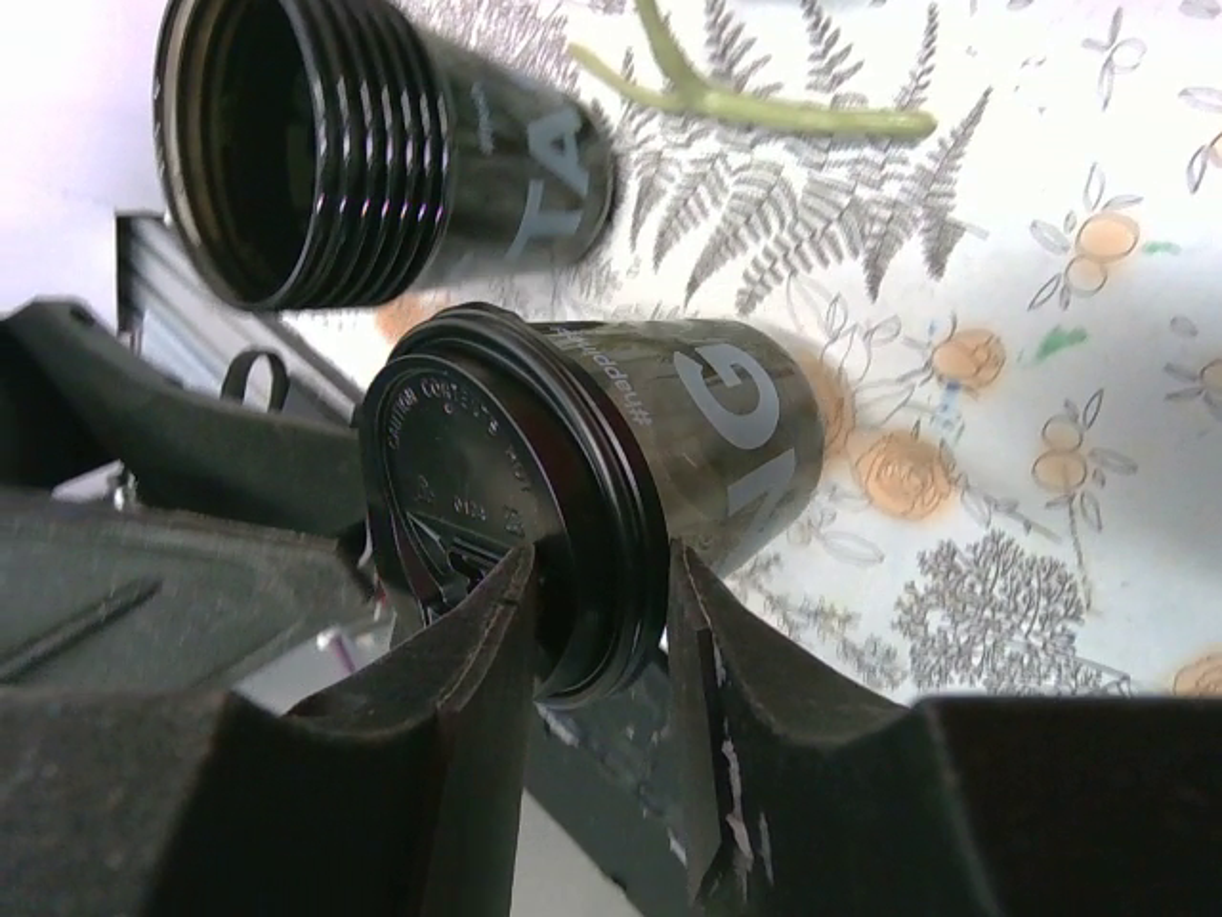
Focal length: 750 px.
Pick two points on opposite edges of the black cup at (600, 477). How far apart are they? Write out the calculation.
True span ≈ 9.0 cm
Edge pixels: (403, 338), (730, 569)
Apparent span = √((730 - 403)² + (569 - 338)²) = 400 px
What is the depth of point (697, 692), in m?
0.090
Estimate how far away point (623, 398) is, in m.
0.148
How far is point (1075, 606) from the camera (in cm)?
20.7
